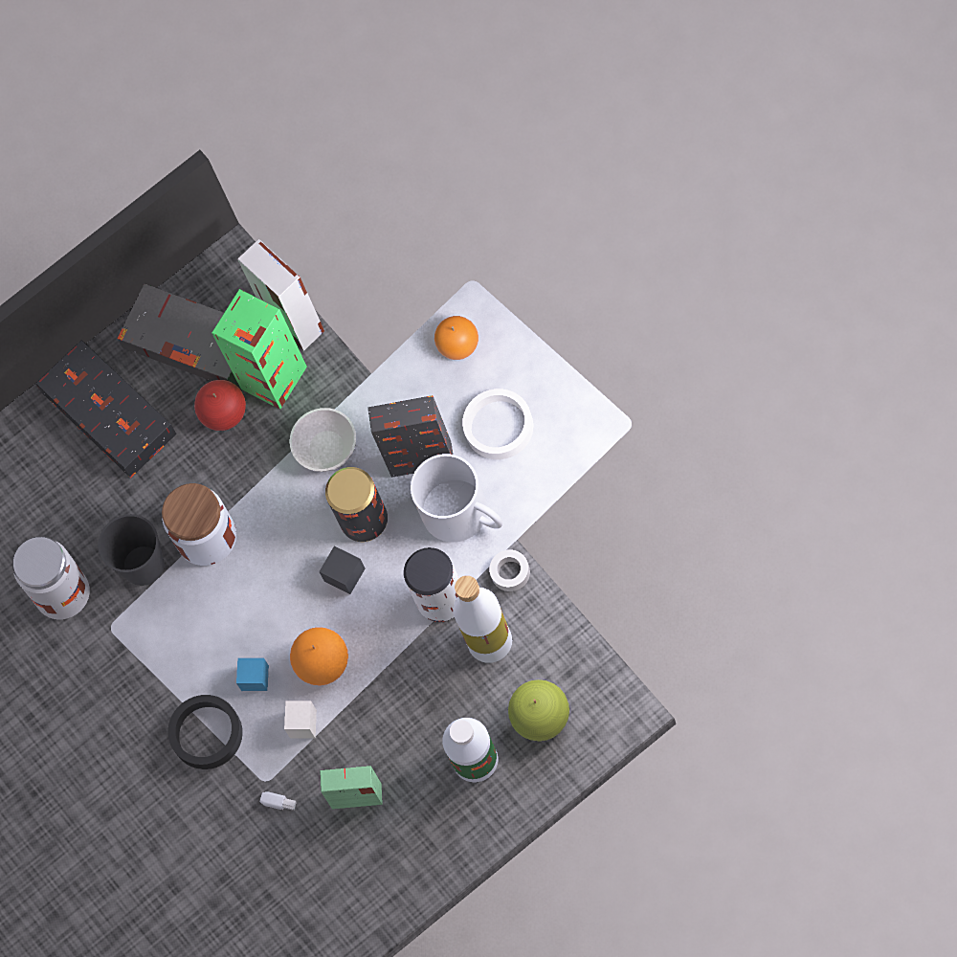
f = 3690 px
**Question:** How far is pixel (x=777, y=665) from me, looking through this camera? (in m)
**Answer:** 5.83

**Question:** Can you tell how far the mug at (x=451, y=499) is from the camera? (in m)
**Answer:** 4.99

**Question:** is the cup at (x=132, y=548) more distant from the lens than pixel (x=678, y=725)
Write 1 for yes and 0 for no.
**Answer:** 0

